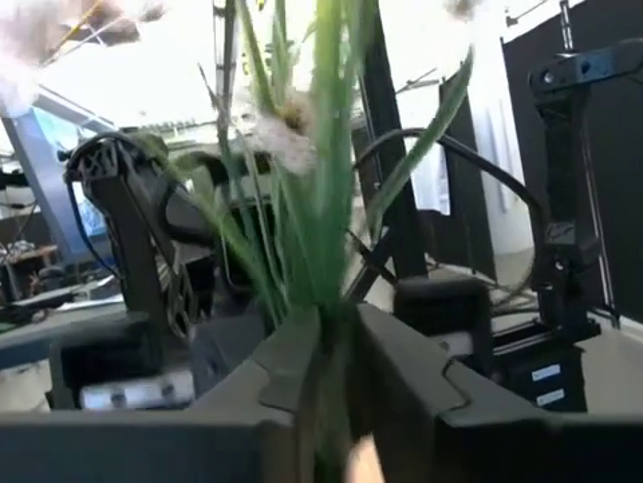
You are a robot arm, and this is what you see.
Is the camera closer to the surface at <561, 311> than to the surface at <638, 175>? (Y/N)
Y
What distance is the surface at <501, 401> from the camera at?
roughly 62 millimetres
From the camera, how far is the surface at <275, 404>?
roughly 60 millimetres
